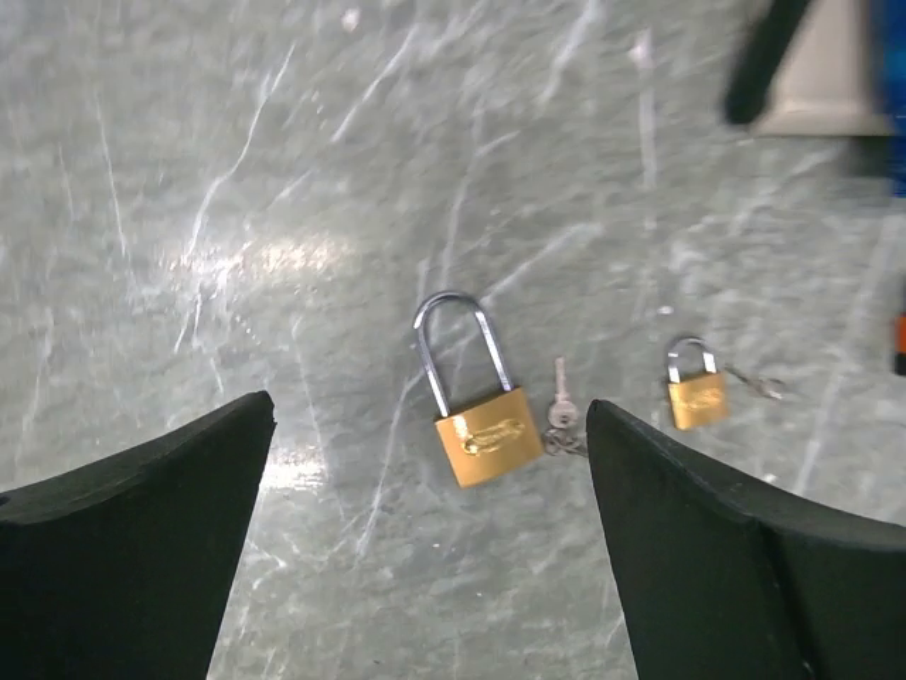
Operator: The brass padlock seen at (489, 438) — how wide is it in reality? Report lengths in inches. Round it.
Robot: 2
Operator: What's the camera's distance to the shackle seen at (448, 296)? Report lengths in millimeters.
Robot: 333
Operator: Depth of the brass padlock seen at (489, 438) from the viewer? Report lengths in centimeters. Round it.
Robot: 33
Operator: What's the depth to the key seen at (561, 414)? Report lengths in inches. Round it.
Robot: 14
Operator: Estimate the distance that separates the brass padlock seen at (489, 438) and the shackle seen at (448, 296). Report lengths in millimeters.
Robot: 88
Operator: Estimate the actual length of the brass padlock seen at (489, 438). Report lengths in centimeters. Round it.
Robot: 11
